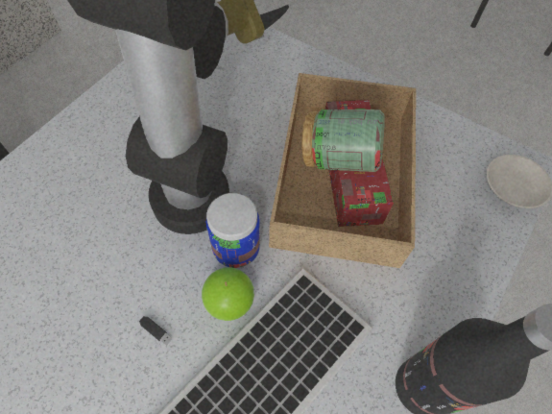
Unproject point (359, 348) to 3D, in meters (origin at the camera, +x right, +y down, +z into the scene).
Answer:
(0.114, 0.194, 0.603)

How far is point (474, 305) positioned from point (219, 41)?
0.526 m

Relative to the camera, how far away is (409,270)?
663 mm

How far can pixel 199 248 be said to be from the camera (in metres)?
0.672

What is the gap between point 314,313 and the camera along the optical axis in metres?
0.608

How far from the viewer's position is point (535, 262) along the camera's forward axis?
1643 mm

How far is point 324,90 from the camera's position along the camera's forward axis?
0.781 m

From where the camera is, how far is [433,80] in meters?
2.110

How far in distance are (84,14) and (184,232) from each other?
0.347m

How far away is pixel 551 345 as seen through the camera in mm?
318

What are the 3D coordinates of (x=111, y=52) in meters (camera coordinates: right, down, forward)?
(-0.802, -0.754, 2.154)

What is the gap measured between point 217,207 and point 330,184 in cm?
22.6

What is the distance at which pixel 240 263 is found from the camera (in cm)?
64.0

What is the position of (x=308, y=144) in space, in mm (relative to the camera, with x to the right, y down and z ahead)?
(47, -89, 631)

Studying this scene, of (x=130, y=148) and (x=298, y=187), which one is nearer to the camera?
(x=130, y=148)

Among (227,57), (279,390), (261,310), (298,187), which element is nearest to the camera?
(279,390)

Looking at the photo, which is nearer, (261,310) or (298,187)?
(261,310)

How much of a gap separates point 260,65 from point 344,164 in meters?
0.351

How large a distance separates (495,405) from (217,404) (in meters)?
1.197

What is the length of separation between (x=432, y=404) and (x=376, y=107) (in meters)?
0.502

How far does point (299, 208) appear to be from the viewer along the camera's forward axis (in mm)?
709

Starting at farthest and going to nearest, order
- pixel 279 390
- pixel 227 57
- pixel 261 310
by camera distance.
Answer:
pixel 227 57 > pixel 261 310 > pixel 279 390
